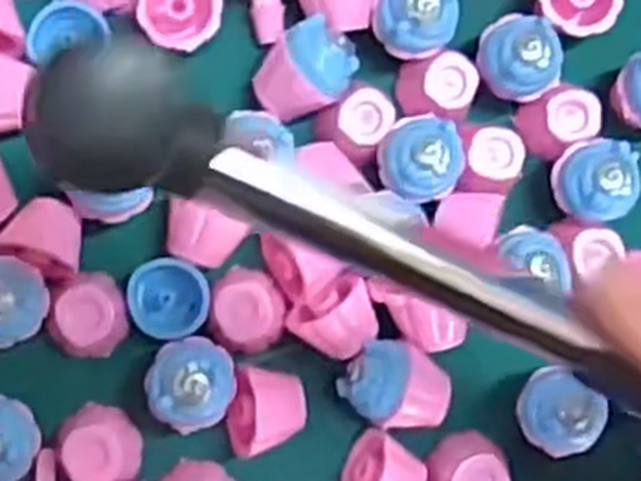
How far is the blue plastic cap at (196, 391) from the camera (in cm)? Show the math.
Edges: (189, 337), (189, 434)
True span ~ 2.3 cm
Span in pixels = 434 - 337 = 97 px
Focal length ~ 1050 px
Depth = focal length * true span / span in pixels = 1050 * 2.3 / 97 = 24.9 cm
